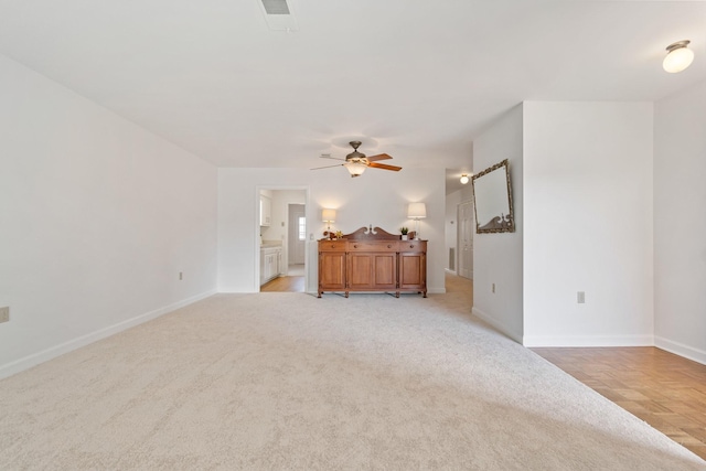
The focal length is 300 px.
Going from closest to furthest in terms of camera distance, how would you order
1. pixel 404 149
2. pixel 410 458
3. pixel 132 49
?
pixel 410 458, pixel 132 49, pixel 404 149

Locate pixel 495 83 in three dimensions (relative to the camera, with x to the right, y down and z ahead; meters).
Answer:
(1.24, -1.32, 2.58)

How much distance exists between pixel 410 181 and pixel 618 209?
10.7 feet

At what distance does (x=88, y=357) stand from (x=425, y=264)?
450 centimetres

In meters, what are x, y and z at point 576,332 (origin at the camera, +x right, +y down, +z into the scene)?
(2.22, 0.96, 2.96)

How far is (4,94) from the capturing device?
225 centimetres

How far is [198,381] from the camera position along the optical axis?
6.97ft

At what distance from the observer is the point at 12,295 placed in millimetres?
2291

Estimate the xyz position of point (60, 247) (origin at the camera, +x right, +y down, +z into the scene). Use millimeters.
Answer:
(-2599, 108, 2646)

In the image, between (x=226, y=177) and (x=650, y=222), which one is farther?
(x=226, y=177)

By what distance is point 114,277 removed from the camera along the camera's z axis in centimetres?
323

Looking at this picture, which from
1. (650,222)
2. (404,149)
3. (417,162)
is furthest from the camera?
(417,162)

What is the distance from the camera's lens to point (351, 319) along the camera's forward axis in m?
3.84

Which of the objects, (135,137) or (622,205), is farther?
(135,137)

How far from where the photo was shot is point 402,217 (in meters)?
5.73

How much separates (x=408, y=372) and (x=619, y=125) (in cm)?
318

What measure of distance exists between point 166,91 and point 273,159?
2.42 meters

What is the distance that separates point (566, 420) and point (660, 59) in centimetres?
267

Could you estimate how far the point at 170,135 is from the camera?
3895 millimetres

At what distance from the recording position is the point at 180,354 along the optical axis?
2.62 metres

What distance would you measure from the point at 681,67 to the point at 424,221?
3903 mm

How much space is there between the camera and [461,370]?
234cm
